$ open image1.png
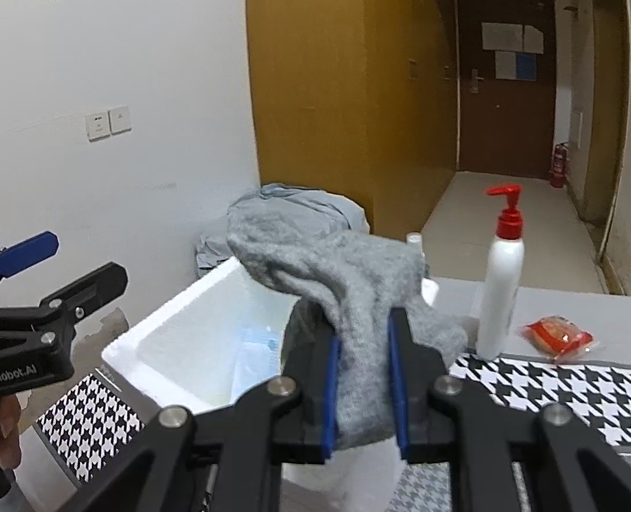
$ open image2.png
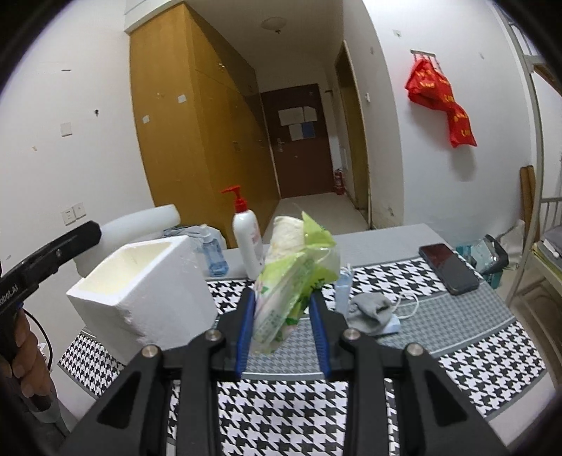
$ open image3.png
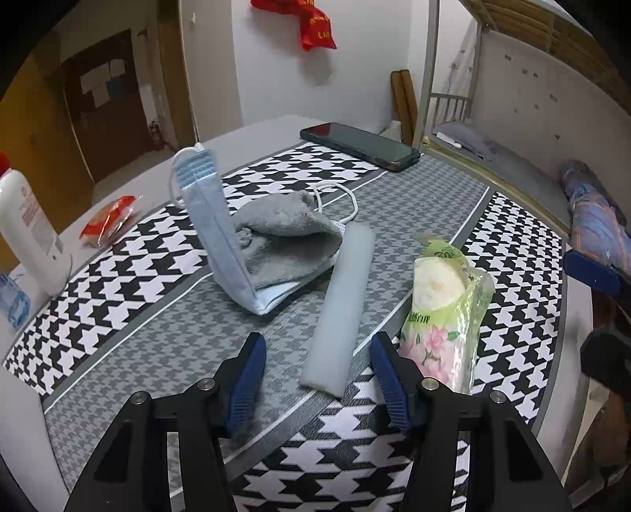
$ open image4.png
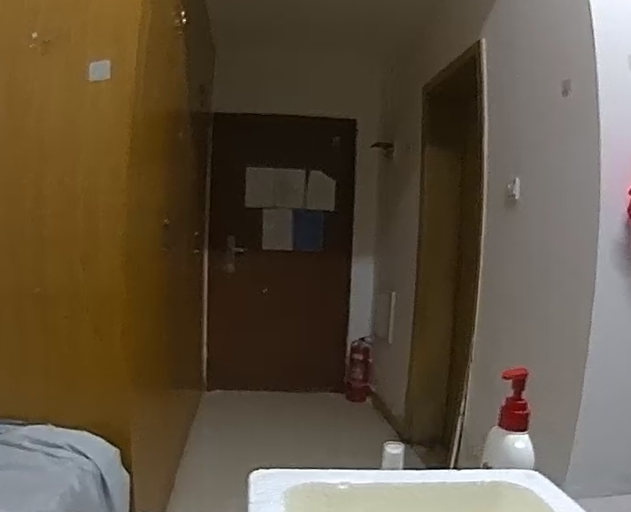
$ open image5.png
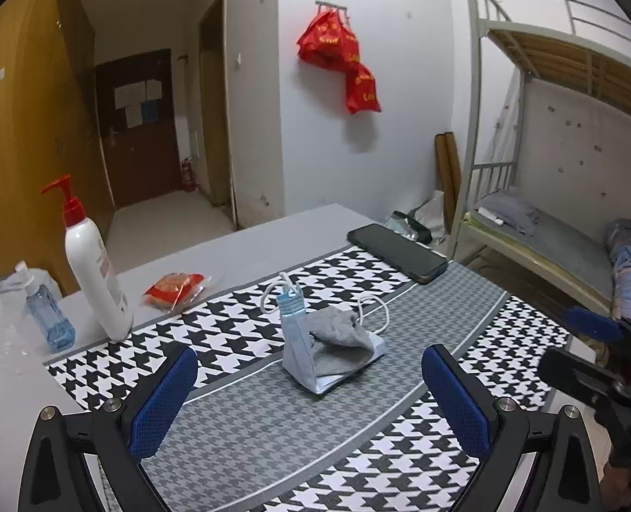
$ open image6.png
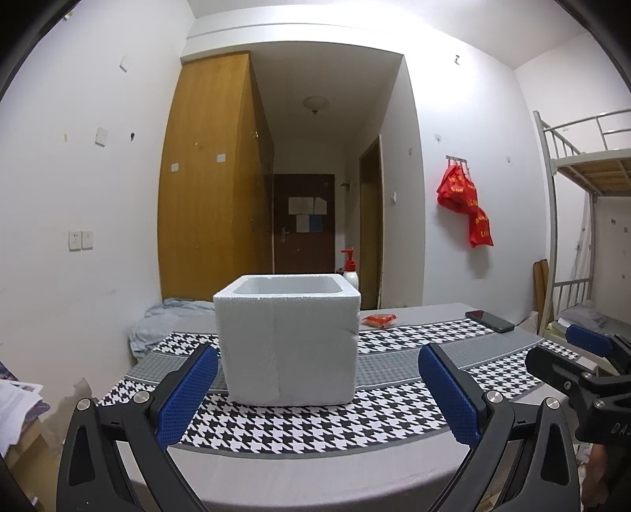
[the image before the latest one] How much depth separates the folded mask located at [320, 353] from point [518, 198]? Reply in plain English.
By about 44.0 inches.
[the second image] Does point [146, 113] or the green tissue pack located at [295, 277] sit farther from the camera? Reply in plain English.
Point [146, 113], I'd say.
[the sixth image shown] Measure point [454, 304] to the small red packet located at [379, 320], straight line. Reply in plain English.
Around 14.8 inches.
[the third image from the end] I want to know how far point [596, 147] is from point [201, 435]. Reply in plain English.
98.0 inches or so.
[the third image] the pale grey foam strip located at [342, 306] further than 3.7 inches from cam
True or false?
True.
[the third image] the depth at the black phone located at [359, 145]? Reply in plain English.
The depth is 10.9 inches.
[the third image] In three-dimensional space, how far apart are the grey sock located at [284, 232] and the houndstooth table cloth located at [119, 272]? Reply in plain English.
~6.4 inches
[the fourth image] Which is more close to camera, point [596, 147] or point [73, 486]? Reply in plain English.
Point [73, 486] is the nearer one.
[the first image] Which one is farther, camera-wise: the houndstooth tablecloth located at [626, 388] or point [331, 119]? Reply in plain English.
Point [331, 119], by depth.
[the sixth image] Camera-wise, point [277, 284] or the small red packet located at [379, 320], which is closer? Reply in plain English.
It's point [277, 284].
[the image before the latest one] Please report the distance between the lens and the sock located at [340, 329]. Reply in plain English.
I'd say 9.3 inches.
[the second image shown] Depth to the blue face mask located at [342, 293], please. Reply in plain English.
About 10.6 inches.
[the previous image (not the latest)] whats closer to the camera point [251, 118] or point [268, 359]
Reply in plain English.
Pretty sure it's point [268, 359].
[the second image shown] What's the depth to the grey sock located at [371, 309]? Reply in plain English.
10.4 inches.
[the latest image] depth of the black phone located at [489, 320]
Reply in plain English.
Depth: 21.9 inches.
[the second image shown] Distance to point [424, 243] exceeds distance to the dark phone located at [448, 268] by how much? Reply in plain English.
4.7 inches.
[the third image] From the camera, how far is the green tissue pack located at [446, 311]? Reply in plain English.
Approximately 4.0 inches.
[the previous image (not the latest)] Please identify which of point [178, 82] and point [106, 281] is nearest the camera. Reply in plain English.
Looks like point [106, 281].
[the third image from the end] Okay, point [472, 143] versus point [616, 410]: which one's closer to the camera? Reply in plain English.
Point [616, 410], by the look of it.
